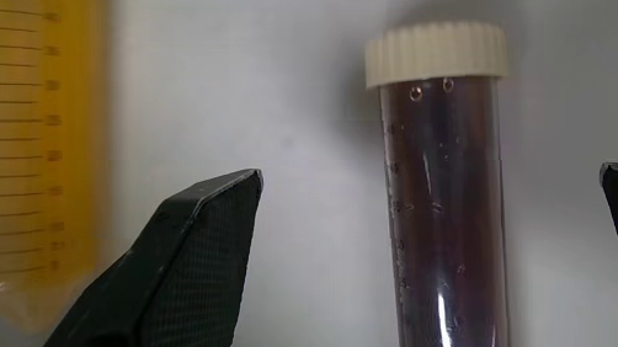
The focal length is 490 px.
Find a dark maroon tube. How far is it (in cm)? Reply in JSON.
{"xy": [445, 238], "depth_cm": 11.4}
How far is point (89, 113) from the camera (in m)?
0.13
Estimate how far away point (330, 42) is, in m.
0.14
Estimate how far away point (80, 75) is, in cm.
12.8
